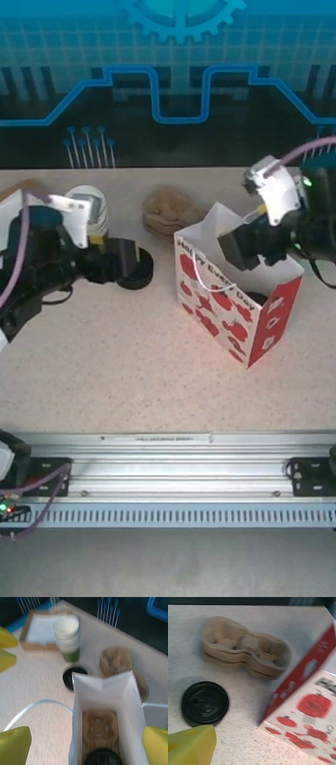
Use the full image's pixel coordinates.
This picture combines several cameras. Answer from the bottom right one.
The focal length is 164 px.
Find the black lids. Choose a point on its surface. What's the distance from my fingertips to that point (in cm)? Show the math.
Where the fingertips would meet: pixel (275, 733), depth ~ 9.3 cm
Black lids: pixel (204, 702), depth ~ 32.9 cm
Forward = object depth - fingertip depth = 32.9 - 9.3 = 23.6 cm
Right of the fingertips ~ -14.0 cm
Down from the fingertips ~ 2.4 cm
Total distance = sqrt(forward**2 + right**2 + down**2) = sqrt(23.6**2 + (-14.0)**2 + 2.4**2) = 27.5 cm
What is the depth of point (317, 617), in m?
0.73
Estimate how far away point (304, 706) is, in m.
0.24
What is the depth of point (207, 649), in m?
0.34
